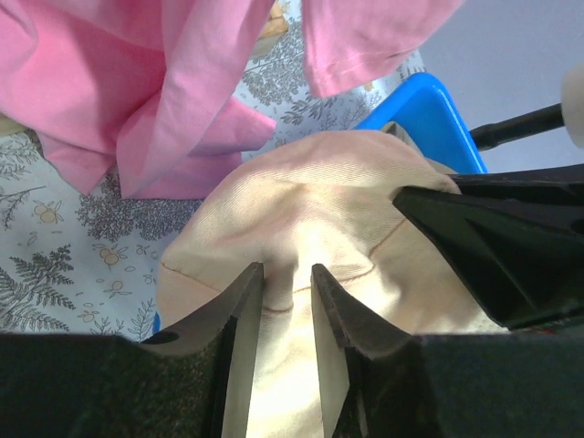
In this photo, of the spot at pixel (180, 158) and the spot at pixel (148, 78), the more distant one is the spot at pixel (148, 78).
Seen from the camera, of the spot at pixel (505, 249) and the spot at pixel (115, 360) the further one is the spot at pixel (505, 249).
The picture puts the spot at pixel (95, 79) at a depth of 0.266 m.
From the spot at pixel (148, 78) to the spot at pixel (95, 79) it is 0.041 m.
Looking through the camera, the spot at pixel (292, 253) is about 0.159 m away.
